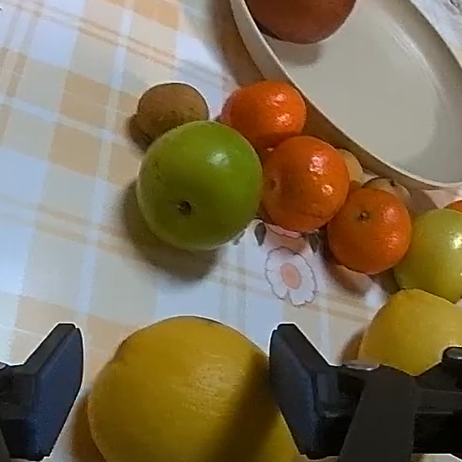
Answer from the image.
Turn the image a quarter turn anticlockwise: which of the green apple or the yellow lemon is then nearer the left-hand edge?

the green apple

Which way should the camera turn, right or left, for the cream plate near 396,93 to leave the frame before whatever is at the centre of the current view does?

left

